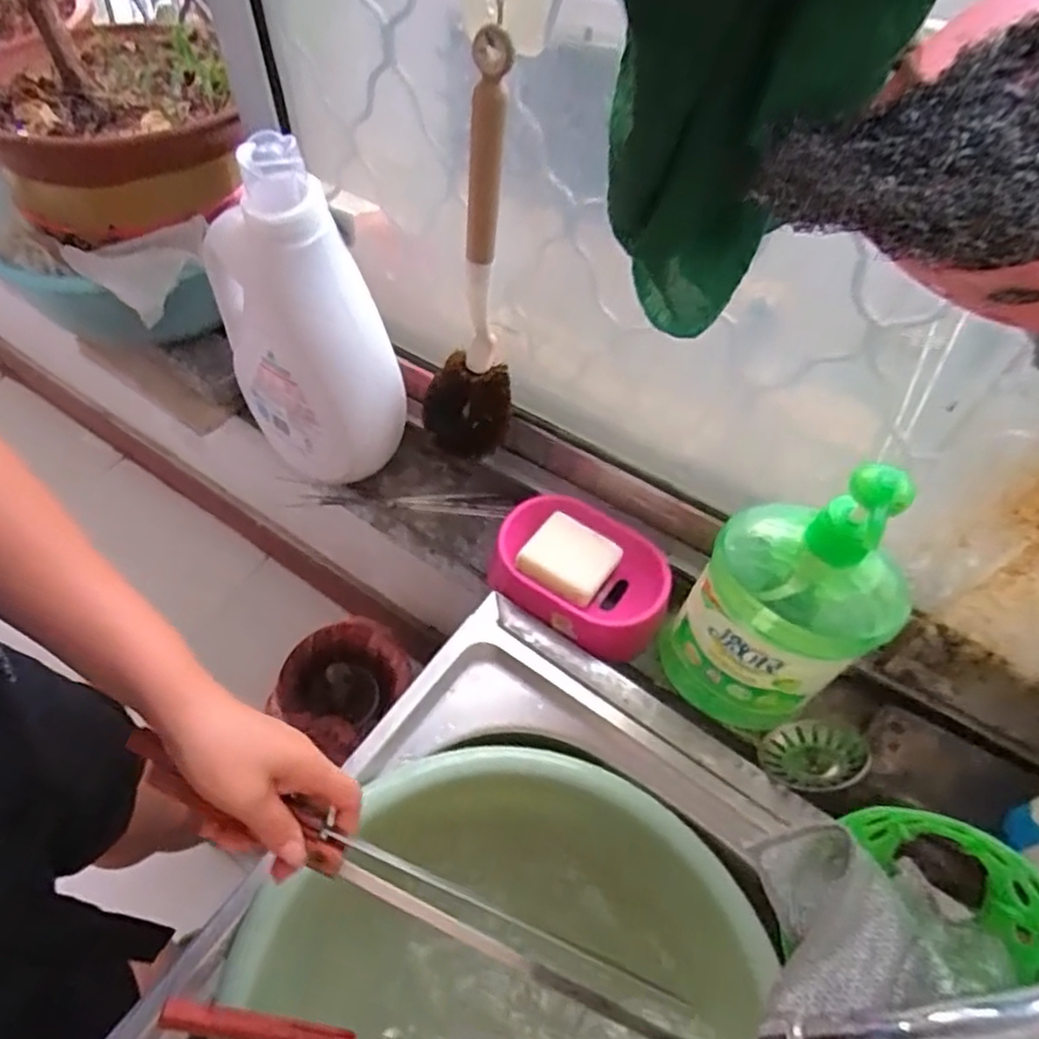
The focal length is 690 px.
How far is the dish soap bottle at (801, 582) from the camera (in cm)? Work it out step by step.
Edges: (667, 683), (915, 489)
Physical span ≈ 21.9 cm
Span in the image = sqrt((915 - 667)^2 + (683 - 489)^2) = 315 px
Distance = focal length * physical span / span in the image = 690 * 21.9 / 315 = 48.0 cm
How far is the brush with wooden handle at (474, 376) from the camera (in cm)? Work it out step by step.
Edges: (477, 30), (474, 458)
Physical span ≈ 33.2 cm
Span in the image = sqrt((477 - 474)^2 + (458 - 30)^2) = 428 px
Distance = focal length * physical span / span in the image = 690 * 33.2 / 428 = 53.5 cm
